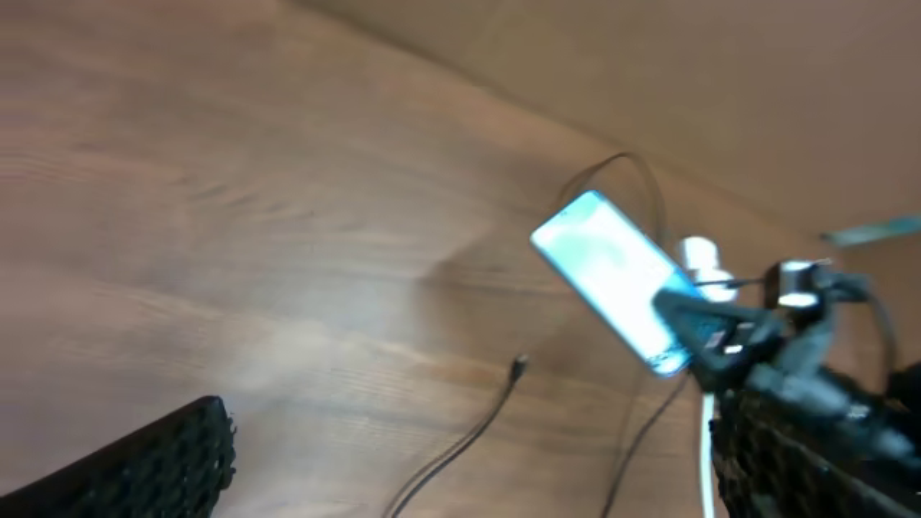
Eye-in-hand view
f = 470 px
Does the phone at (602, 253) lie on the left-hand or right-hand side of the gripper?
Right
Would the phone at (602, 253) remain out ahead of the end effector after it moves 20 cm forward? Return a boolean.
True
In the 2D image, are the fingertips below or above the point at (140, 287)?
Below
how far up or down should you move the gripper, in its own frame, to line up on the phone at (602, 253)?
Down by 9.4 cm
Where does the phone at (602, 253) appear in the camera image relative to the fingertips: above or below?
Above
